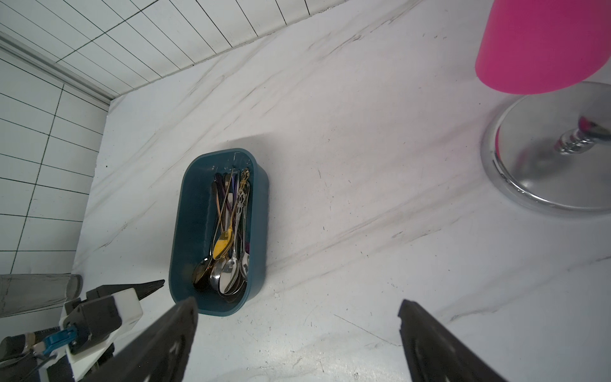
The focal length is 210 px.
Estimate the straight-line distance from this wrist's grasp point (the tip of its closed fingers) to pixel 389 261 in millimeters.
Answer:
244

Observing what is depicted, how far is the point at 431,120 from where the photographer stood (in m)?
0.317

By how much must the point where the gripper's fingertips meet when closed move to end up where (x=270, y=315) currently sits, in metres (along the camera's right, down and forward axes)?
(-0.043, 0.138, 0.252)

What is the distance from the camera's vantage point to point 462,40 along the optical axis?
0.326m

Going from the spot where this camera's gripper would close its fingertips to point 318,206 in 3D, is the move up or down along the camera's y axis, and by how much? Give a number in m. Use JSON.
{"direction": "up", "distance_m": 0.026}

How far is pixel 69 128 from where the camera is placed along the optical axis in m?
0.622

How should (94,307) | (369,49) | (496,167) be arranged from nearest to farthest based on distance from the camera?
(94,307)
(496,167)
(369,49)

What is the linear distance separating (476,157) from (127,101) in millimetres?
910

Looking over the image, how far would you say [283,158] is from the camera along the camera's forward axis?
15.94 inches

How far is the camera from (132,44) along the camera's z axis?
553mm

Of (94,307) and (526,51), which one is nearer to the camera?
(526,51)

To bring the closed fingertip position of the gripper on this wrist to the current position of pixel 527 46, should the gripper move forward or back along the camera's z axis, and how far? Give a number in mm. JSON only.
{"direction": "forward", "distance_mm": 65}

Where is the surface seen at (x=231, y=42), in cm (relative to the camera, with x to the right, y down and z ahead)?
(-16.6, -35.2, 54.3)

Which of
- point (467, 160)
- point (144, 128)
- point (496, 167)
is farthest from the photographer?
point (144, 128)

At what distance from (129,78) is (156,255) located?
526 mm

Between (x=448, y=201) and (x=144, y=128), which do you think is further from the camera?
(x=144, y=128)

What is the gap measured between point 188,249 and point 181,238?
0.080 ft

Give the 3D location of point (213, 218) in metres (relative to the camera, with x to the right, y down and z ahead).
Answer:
(-0.169, 0.053, 0.435)

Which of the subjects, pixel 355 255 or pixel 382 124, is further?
pixel 382 124

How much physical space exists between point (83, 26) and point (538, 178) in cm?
90.7

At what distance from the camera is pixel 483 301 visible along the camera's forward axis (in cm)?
25.2

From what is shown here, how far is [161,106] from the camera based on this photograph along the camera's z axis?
0.604 meters

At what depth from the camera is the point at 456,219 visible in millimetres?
279

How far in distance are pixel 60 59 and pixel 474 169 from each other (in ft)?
3.276

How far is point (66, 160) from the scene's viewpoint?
2.009 ft

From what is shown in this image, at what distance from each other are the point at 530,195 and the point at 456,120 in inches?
4.78

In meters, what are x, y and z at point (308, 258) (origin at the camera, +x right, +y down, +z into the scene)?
(0.018, 0.101, 0.344)
